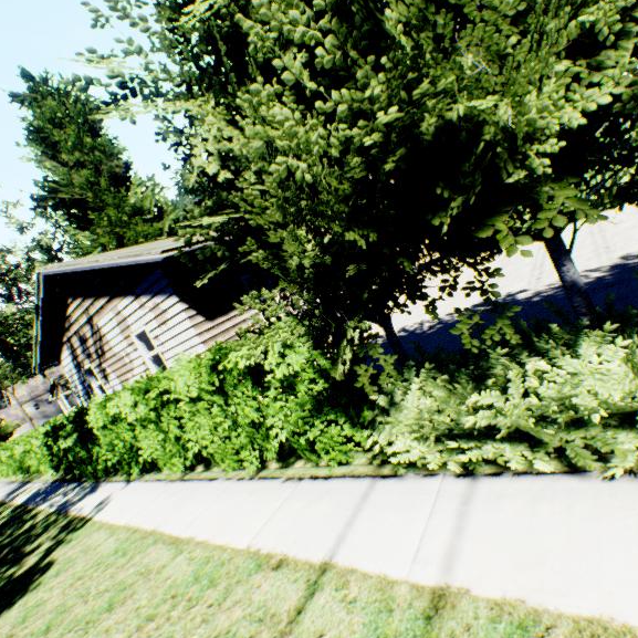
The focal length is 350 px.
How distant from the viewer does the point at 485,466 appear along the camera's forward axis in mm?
3550

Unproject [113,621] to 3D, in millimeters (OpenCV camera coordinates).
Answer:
(-2367, 3493, 4333)

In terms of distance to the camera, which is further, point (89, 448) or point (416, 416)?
point (89, 448)

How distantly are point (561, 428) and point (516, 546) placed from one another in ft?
3.81

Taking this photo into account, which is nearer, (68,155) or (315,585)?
(315,585)

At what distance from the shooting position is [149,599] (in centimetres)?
437

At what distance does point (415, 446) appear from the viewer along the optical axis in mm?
4137

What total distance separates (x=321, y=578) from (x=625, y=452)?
2804 mm

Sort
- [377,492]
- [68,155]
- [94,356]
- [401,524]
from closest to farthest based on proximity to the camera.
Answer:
[401,524]
[377,492]
[94,356]
[68,155]

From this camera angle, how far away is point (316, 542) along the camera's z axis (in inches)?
150

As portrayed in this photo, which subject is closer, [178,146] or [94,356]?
[178,146]

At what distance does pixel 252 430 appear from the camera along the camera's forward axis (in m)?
5.53

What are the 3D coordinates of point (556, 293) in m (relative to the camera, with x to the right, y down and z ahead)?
(4.92, -0.53, 7.10)

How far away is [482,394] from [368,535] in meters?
1.77

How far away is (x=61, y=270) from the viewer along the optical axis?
34.7 ft

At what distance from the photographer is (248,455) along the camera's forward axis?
603 cm

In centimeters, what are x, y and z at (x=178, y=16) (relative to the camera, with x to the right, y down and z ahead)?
(-136, -295, 338)

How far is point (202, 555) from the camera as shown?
4.65m

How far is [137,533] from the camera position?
20.6ft

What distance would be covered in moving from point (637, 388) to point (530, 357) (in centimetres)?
99

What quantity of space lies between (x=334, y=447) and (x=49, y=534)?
27.2 feet

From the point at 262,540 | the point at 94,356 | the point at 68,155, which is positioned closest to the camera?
the point at 262,540

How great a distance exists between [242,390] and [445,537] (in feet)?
11.0
